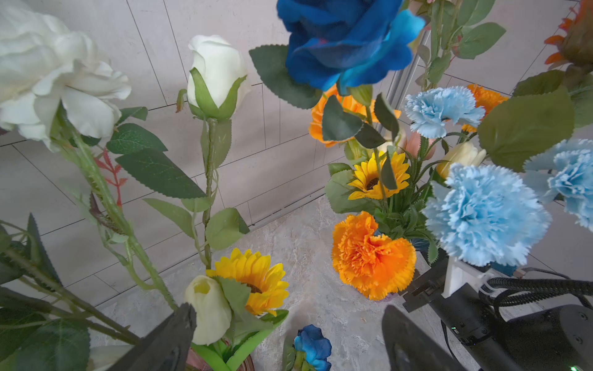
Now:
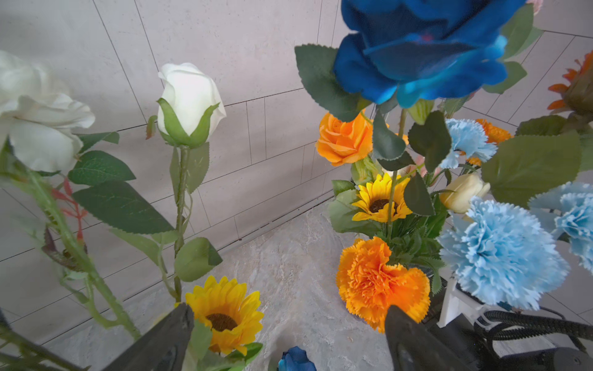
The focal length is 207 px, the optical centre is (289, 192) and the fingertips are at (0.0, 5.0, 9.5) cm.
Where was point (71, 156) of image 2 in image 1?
[112, 124]
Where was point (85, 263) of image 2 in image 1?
[125, 227]
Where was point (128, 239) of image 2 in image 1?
[162, 210]
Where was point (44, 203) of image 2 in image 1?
[89, 169]
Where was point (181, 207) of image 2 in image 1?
[209, 179]
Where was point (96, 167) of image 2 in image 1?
[131, 138]
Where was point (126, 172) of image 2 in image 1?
[158, 144]
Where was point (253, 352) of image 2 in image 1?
[280, 317]
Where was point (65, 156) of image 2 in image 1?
[107, 124]
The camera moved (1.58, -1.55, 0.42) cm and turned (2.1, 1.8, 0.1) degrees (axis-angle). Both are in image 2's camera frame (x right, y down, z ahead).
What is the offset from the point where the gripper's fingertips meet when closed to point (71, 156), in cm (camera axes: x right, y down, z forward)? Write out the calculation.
Same point in image 1: (112, 124)
Lens distortion: small
Without the rotation = (112, 124) rotated by (-2.1, -1.8, -0.1) degrees = (102, 131)
Shift in x = 102 - 71 = 31 px
Pixels from centre = 102 - 289 = -187 px
Depth = (focal length * move right - pixels from centre * move ahead) / shift = (207 * 1.58 - (-187) * 0.42) / 31 = (327.06 - (-78.54)) / 31 = 405.6 / 31 = 13.1 cm
Right of the camera = (x - centre x) * depth / focal length = (71 - 289) * 13.1 / 207 = -13.8 cm
Down from the camera = (y - centre y) * depth / focal length = (156 - 192) * 13.1 / 207 = -2.3 cm
From the fingertips = (right, down, depth) - fingertips = (-13.8, -2.3, 13.1) - (0.0, 5.0, 9.5) = (-13.8, -7.3, 3.6) cm
Between the fingers? no
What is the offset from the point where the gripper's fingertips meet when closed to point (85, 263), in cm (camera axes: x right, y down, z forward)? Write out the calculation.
Same point in image 1: (125, 227)
Lens distortion: small
Without the rotation = (125, 227) rotated by (-2.1, -1.8, -0.1) degrees = (113, 236)
Shift in x = 113 - 85 = 28 px
Pixels from centre = 113 - 289 = -176 px
Depth = (focal length * move right - pixels from centre * move ahead) / shift = (207 * 1.58 - (-176) * 0.42) / 28 = (327.06 - (-73.92)) / 28 = 400.98 / 28 = 14.3 cm
Right of the camera ~ -14.1 cm
Down from the camera ~ 4.6 cm
From the fingertips = (right, down, depth) - fingertips = (-14.1, 4.6, 14.3) - (0.0, 5.0, 9.5) = (-14.1, -0.4, 4.8) cm
Between the fingers? no
